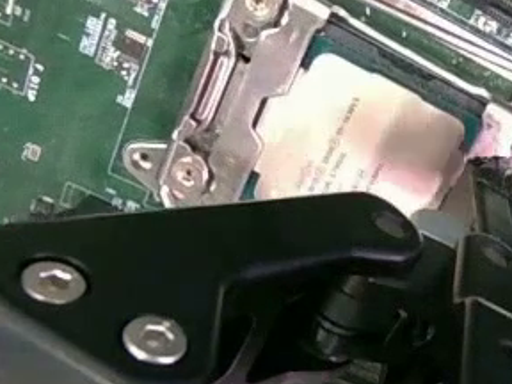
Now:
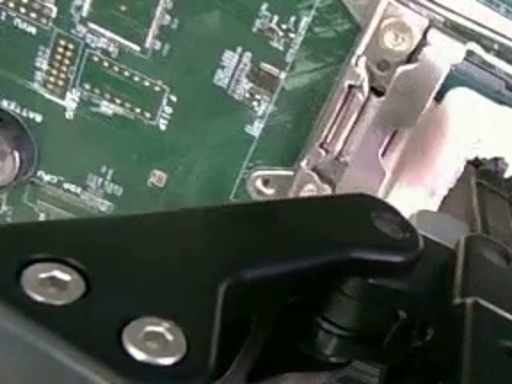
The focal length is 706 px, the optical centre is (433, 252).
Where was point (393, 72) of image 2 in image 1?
[258, 37]
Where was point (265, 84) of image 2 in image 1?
[133, 52]
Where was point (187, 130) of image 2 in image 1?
[57, 101]
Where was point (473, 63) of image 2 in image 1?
[343, 28]
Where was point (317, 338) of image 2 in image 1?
on the gripper
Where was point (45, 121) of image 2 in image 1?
out of view
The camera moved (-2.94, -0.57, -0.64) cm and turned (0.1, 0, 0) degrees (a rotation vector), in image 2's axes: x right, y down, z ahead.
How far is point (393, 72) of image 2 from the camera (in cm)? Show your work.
In image 1: (258, 37)
Lens distortion: small
With the camera's turn undone = (258, 37) rotated by (-0.1, 0, 0) degrees = (258, 38)
Disparity in x = 258 - 393 = -135 px
Pixels from centre = 258 - 433 = -175 px
Depth = (focal length * move right - pixels from centre * move ahead) / disparity = (706 * (-2.94) - (-175) * (-0.64)) / (-135) = (-2075.64 - 112) / (-135) = -2187.64 / (-135) = 16.2 cm
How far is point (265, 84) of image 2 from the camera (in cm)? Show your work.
In image 1: (133, 52)
Lens distortion: small
With the camera's turn undone = (133, 52) rotated by (-0.1, 0, 0) degrees = (133, 53)
Disparity in x = 133 - 265 = -132 px
Pixels from centre = 133 - 433 = -300 px
Depth = (focal length * move right - pixels from centre * move ahead) / disparity = (706 * (-2.94) - (-300) * (-0.64)) / (-132) = (-2075.64 - 192) / (-132) = -2267.64 / (-132) = 17.2 cm
